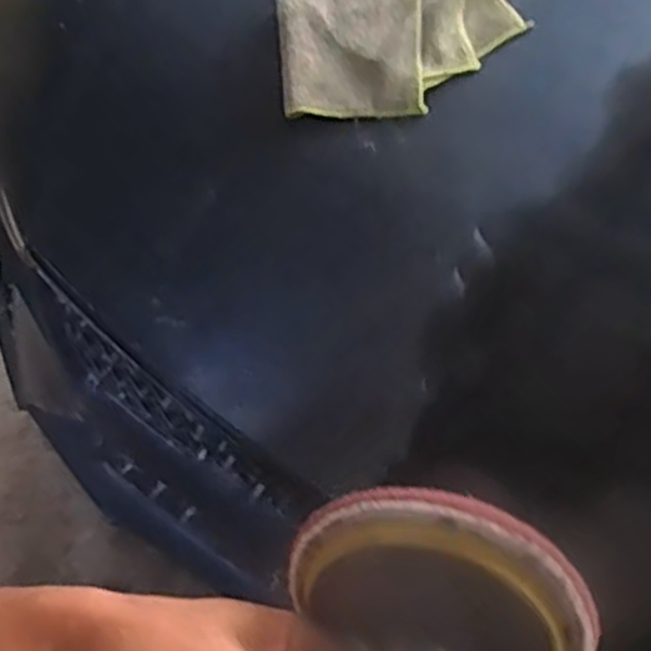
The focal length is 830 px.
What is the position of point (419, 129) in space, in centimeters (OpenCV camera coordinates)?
(7.8, -16.2, 74.3)

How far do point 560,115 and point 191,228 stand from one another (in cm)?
33.3

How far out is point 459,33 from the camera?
0.767m

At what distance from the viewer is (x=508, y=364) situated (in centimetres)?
68.4

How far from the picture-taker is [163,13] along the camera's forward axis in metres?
0.844

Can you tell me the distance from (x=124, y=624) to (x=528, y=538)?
0.177 meters

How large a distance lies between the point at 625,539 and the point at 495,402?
17.3cm

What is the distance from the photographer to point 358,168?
726 millimetres

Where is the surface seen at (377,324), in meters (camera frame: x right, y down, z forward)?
(0.042, 0.003, 0.715)

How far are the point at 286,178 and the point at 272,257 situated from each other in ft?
0.235

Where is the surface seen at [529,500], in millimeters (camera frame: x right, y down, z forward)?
(174, 152, 710)

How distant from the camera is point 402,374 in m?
0.691

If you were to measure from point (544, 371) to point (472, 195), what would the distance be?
0.511 ft

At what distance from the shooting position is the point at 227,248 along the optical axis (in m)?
0.742

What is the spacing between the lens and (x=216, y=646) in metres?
0.331

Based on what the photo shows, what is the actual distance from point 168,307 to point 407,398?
0.223 m

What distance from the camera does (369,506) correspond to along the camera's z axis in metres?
0.345

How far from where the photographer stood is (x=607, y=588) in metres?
0.719
